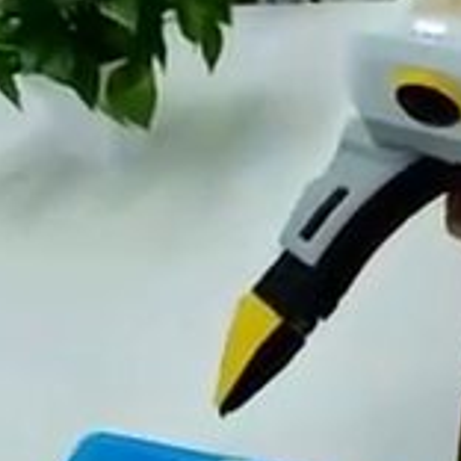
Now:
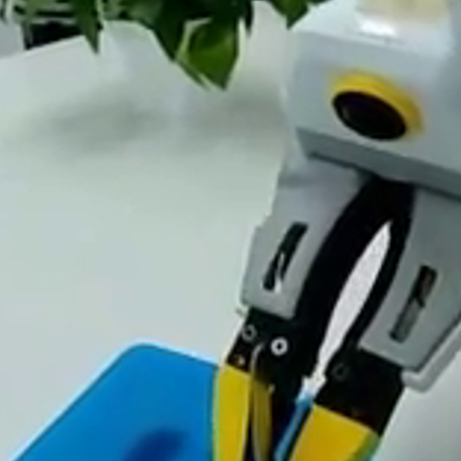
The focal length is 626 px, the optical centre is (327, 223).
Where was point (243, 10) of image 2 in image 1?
[156, 46]
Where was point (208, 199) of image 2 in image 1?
[147, 247]
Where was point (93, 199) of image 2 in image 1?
[37, 264]
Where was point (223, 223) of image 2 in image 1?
[164, 272]
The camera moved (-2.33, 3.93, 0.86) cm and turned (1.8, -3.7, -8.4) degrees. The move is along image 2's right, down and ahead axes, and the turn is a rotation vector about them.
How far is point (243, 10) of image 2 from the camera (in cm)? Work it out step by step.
Same point in image 1: (156, 46)
Lens distortion: too large to triangulate
Estimated depth ≈ 66.2 cm
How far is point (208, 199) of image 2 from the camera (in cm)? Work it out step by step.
Same point in image 1: (147, 247)
Lens distortion: too large to triangulate
Estimated depth ≈ 55.7 cm
